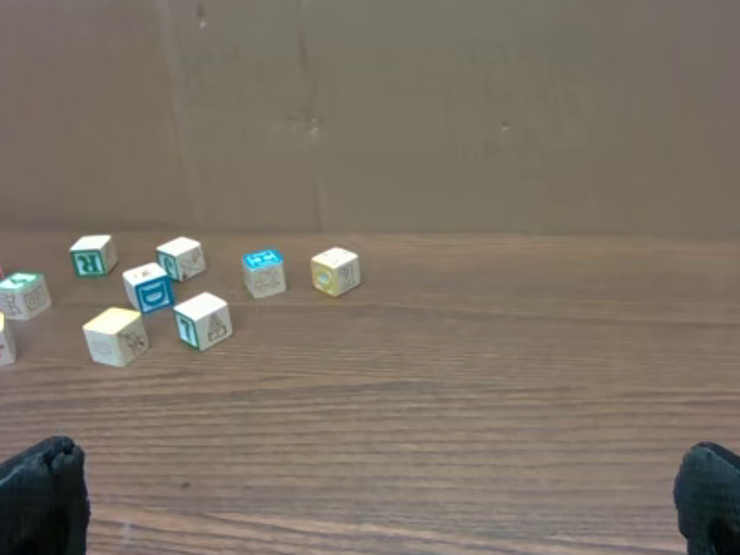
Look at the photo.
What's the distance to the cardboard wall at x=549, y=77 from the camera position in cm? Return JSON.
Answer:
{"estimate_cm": 53.7}
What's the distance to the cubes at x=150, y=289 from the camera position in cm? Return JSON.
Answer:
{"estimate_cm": 51.5}
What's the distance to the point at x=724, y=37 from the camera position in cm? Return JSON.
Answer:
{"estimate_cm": 49.8}
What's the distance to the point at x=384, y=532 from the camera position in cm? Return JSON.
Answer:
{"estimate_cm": 30.8}
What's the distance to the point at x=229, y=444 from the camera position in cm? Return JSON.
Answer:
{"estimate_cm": 37.2}
